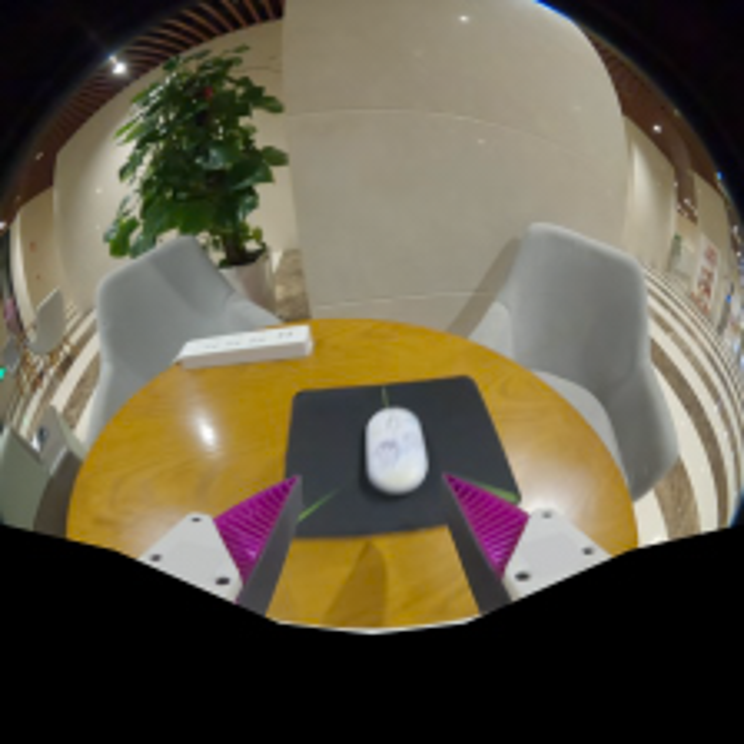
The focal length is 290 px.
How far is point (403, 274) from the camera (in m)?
0.89
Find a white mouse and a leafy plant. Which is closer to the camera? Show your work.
White mouse: pixel (396, 446), depth ≈ 28.5 cm
Leafy plant: pixel (190, 167), depth ≈ 84.2 cm
Compare the depths: 28.5 < 84.2
Closer to the camera: white mouse
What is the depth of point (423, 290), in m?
0.94
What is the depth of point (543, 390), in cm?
36.7
